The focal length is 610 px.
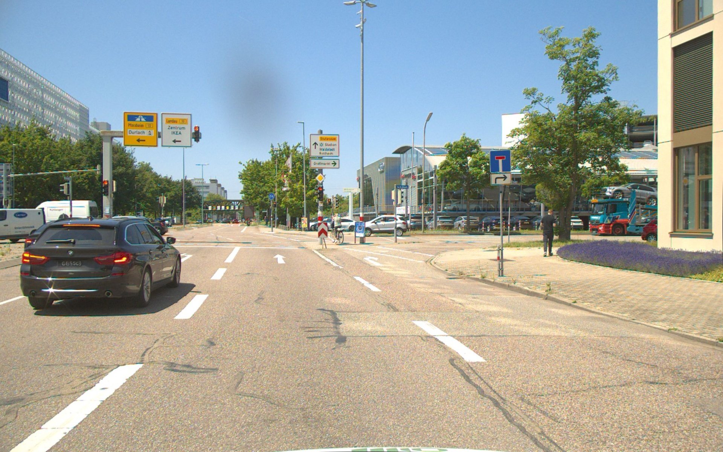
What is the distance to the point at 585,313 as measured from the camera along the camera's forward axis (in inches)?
428

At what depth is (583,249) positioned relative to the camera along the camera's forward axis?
2118cm

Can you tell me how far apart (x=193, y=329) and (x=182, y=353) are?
5.36 ft

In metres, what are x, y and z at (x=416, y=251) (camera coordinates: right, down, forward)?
(2.39, 1.33, 29.52)

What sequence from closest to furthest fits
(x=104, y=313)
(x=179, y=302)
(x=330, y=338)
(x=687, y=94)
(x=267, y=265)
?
(x=330, y=338)
(x=104, y=313)
(x=179, y=302)
(x=267, y=265)
(x=687, y=94)

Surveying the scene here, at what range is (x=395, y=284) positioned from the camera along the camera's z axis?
48.9 feet

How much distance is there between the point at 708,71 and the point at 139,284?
1987 cm

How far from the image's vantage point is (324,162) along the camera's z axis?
1376 inches

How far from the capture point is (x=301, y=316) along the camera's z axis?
9.76 m

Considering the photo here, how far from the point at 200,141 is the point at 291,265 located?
16.6 meters

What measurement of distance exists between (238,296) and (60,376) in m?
6.13

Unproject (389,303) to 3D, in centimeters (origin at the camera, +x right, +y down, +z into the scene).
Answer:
(42, 144, 1138)

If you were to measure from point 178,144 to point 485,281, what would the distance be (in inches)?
897

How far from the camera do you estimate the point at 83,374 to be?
610cm

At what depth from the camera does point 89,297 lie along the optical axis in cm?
913

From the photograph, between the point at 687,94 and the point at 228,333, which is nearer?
the point at 228,333

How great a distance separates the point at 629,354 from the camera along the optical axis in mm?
7203

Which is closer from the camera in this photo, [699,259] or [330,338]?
[330,338]

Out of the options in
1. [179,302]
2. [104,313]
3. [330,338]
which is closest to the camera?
[330,338]

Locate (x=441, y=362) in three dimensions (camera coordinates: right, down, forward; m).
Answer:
(0.82, 1.47, 6.69)

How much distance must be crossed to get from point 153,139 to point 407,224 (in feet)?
70.9

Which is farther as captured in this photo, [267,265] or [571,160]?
[571,160]

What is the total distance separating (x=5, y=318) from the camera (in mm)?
9554
